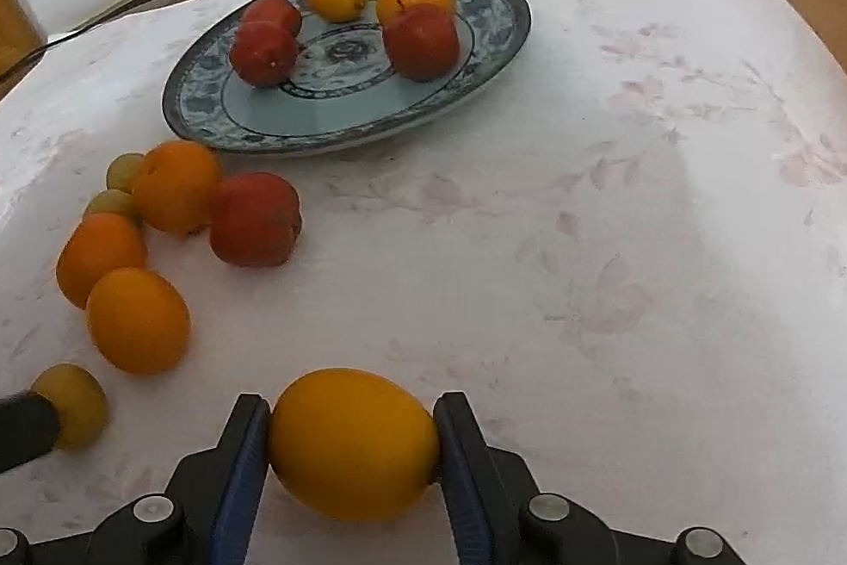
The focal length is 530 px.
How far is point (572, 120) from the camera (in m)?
0.18
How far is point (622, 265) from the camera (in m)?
0.14
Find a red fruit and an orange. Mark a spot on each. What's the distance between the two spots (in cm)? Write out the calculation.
Red fruit: pixel (256, 208), depth ≈ 15.9 cm
Orange: pixel (136, 313), depth ≈ 14.4 cm
Difference across the image ≈ 4.5 cm
Depth difference = 15.9 − 14.4 = 1.5 cm
Total distance = √(difference across the image² + depth difference²) = √(4.5² + 1.5²) = 4.7 cm
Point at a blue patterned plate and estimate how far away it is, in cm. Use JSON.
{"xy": [342, 99], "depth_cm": 21.8}
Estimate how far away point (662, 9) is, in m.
0.21
